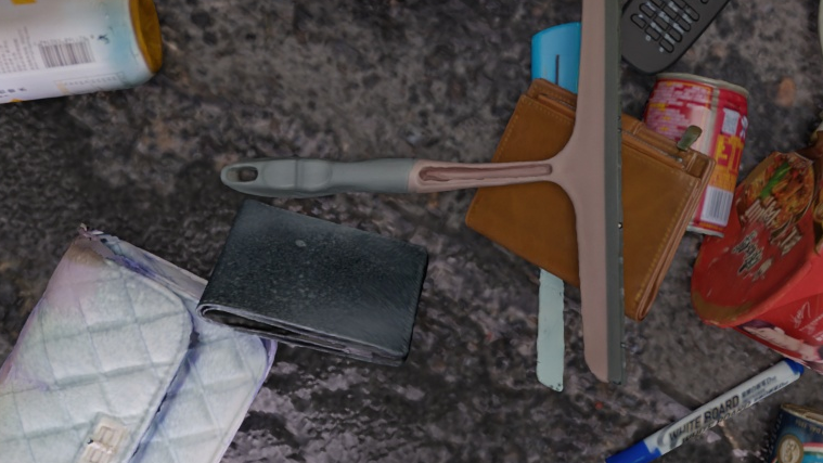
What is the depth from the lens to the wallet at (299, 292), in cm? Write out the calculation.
Edges: (216, 261), (416, 317)
Physical span parallel to the image plane ≈ 12.2 cm
Apparent span = √((416 - 216)² + (317 - 261)²) = 208 px
Focal length ≈ 990 px
Depth = focal length × physical span / apparent span = 990 × 12.2 / 208 = 58.1 cm
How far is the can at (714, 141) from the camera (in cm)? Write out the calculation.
Edges: (696, 75), (696, 233)
Physical span parallel to the image plane ≈ 9.9 cm
Apparent span = 233 - 75 = 158 px
Depth = focal length × physical span / apparent span = 990 × 9.9 / 158 = 62.0 cm
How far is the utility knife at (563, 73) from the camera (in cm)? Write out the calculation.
Edges: (556, 25), (553, 389)
Physical span parallel to the image plane ≈ 23.4 cm
Apparent span = √((556 - 553)² + (389 - 25)²) = 364 px
Depth = focal length × physical span / apparent span = 990 × 23.4 / 364 = 63.6 cm
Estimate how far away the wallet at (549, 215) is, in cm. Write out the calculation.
Edges: (495, 149), (683, 236)
Physical span parallel to the image plane ≈ 12.5 cm
Apparent span = √((683 - 495)² + (236 - 149)²) = 207 px
Depth = focal length × physical span / apparent span = 990 × 12.5 / 207 = 59.8 cm
